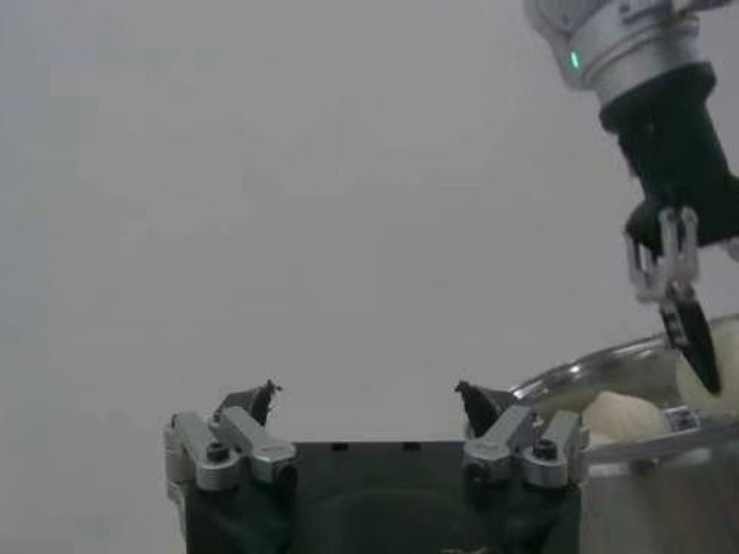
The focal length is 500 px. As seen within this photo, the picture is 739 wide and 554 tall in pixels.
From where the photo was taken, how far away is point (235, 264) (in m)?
0.671

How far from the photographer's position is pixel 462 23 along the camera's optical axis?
0.721 m

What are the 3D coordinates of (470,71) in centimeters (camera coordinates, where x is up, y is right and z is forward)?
(29.3, 14.3, 71.6)

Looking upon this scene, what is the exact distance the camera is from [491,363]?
685 millimetres

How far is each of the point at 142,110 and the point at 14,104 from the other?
18.1 centimetres

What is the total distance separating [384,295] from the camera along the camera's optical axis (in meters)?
0.683

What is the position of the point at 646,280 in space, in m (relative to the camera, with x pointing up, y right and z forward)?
(-0.002, 0.162, 0.299)

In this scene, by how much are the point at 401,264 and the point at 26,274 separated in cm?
51.6

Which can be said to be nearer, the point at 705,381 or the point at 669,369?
the point at 705,381

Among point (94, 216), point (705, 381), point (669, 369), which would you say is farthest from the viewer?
point (94, 216)

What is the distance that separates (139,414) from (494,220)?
1.819 feet

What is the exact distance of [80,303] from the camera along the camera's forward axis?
65.3 centimetres

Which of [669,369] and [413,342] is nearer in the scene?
[669,369]

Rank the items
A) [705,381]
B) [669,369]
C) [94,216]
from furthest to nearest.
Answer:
[94,216]
[669,369]
[705,381]

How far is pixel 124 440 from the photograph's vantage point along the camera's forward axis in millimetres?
645

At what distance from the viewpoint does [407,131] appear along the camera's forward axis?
701 millimetres

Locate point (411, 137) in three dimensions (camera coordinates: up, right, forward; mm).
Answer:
(195, 58, 701)

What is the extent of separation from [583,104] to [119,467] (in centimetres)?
81.9

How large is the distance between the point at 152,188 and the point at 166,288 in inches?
5.49

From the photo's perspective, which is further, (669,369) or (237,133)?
(237,133)

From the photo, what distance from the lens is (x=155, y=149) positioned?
673mm

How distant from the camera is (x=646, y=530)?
274 millimetres

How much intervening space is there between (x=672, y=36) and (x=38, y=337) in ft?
2.463
